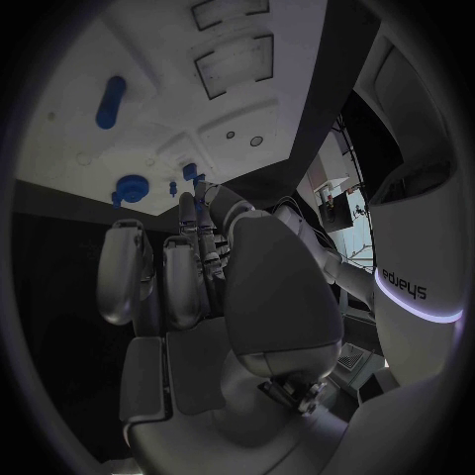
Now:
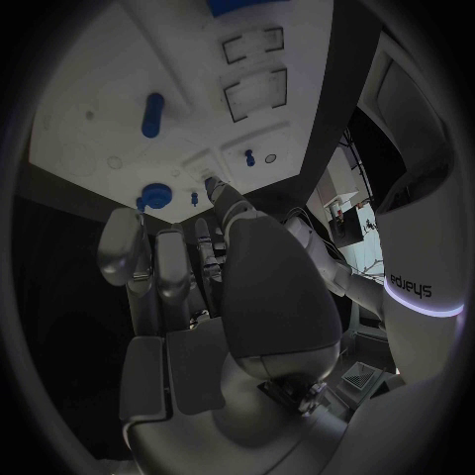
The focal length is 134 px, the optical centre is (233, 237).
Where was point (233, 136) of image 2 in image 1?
[211, 116]
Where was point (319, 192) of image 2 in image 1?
[309, 176]
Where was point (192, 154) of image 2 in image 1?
[166, 140]
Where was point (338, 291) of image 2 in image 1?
[328, 279]
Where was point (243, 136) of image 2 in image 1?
[224, 116]
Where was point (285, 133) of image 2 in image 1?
[272, 112]
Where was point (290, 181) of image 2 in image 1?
[279, 166]
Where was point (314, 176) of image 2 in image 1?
[304, 161]
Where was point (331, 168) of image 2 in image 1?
[322, 153]
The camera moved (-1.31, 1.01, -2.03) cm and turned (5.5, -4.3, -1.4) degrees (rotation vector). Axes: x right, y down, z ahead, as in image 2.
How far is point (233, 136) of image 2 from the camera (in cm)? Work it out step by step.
Same point in image 1: (211, 116)
Lens distortion: too large to triangulate
Depth by eye ≈ 17.4 cm
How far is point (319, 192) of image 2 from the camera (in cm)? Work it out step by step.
Same point in image 1: (309, 176)
Lens distortion: too large to triangulate
Depth by eye ≈ 153.4 cm
